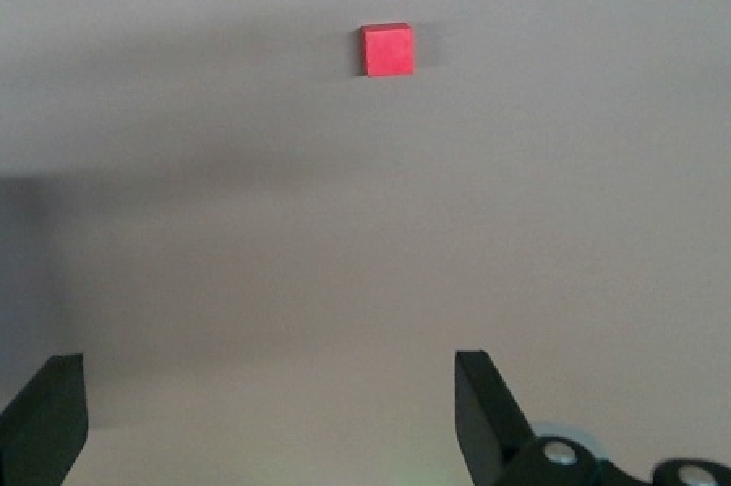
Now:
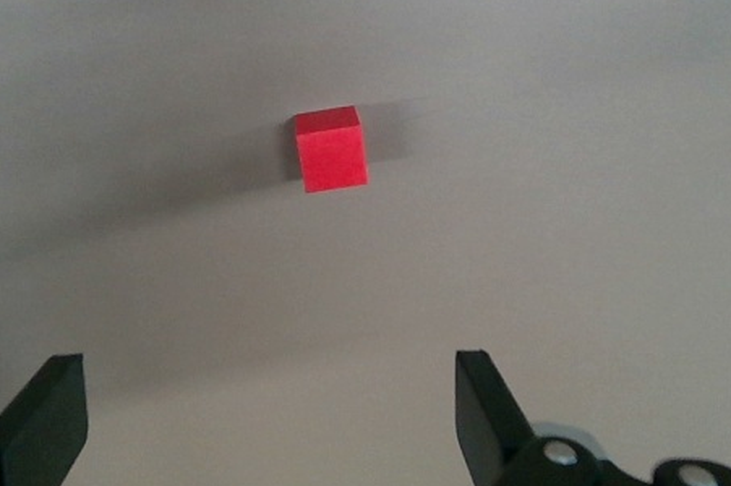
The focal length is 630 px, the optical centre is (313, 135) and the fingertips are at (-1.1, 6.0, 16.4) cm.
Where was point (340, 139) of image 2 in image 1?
[396, 36]
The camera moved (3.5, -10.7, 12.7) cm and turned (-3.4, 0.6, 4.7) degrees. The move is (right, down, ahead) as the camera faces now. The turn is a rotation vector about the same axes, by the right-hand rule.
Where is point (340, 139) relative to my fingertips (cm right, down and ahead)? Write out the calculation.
In image 1: (396, 36)
Lens distortion: small
Without the rotation = (396, 36) rotated by (3.4, -0.6, -4.7) degrees = (380, -9)
Shift in y = -9 − 139 = -148 px
Pixels from centre = -9 − 135 = -144 px
Depth = (focal length × move down − pixels from centre × move ahead) / shift = (630 × (-10.7) − (-144) × 12.7) / (-148) = (-6741 − (-1828.8)) / (-148) = -4912.2 / (-148) = 33.2 cm
Right of the camera = (x − centre x) × depth / focal length = (340 − 313) × 33.2 / 630 = 1.4 cm
Down from the camera = (y − centre y) × depth / focal length = (139 − 135) × 33.2 / 630 = 0.2 cm
Offset = (right, down, depth) − fingertips = (1.4, 0.2, 33.2) − (-1.1, 6.0, 16.4) = (2.5, -5.8, 16.8) cm
Would closing now pinch that exact spot? no
